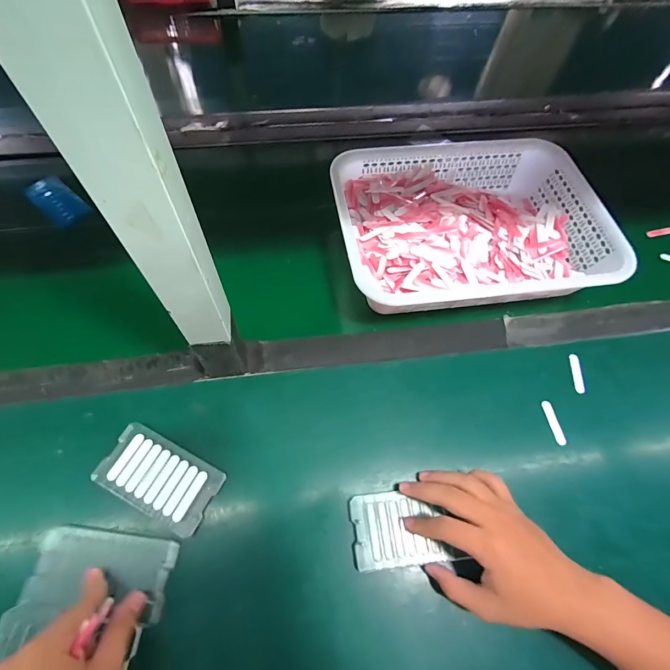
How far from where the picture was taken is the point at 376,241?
0.47 meters

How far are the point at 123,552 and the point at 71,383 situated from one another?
8.12 inches

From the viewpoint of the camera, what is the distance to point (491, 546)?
0.31 meters

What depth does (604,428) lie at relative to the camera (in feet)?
1.44

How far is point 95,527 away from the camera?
35.1 centimetres

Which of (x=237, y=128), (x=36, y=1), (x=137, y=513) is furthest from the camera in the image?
(x=237, y=128)

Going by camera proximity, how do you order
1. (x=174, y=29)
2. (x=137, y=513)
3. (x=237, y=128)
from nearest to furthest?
(x=137, y=513) < (x=237, y=128) < (x=174, y=29)

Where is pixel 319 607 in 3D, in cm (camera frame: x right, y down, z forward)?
(-1.6, 26.0, 33.9)

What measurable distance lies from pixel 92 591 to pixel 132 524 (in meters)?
0.06

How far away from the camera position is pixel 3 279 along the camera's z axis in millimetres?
1607

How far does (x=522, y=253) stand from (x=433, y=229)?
0.508 ft

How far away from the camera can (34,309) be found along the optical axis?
1.51 m

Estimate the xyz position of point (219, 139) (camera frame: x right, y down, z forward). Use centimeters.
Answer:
(-21.1, -35.6, 63.8)

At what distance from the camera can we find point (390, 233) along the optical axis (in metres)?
0.47

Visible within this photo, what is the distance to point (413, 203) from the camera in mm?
492

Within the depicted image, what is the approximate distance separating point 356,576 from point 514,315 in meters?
0.38

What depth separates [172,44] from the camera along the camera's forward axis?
94.8 centimetres

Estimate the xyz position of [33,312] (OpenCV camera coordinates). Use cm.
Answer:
(-132.1, -10.0, 150.5)

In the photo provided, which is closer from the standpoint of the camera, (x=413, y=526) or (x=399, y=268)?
(x=413, y=526)

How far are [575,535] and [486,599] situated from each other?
5.75 inches

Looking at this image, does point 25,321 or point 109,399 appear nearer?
point 109,399

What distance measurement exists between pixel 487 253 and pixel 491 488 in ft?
0.95
